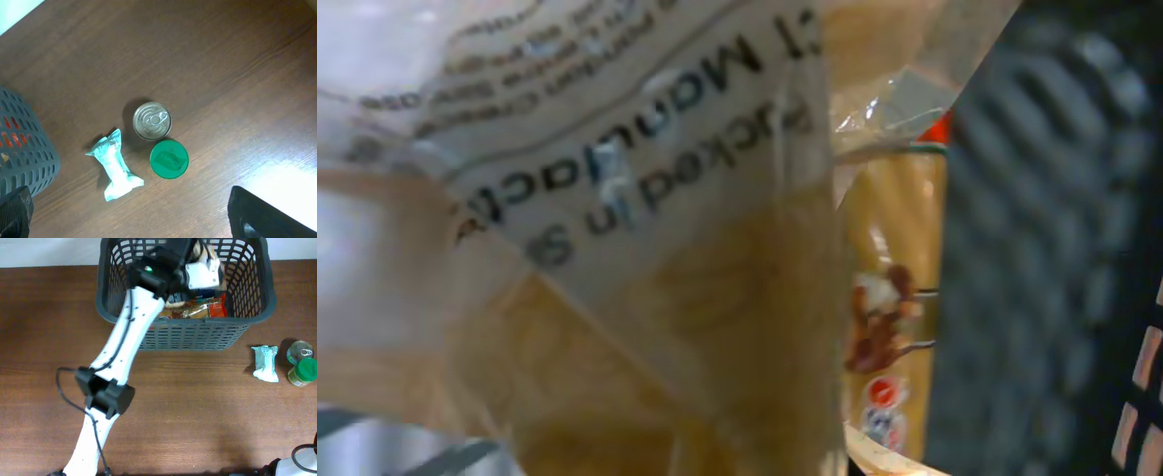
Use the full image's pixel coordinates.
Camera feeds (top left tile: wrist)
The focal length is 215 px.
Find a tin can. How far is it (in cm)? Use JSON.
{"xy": [151, 121], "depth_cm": 42.2}
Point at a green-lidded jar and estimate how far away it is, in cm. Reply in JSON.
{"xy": [169, 158], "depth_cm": 36.1}
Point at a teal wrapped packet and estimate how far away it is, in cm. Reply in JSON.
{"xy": [115, 165], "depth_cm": 41.6}
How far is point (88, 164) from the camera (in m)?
0.47
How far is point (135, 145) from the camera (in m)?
0.45
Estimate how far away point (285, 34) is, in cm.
42.6
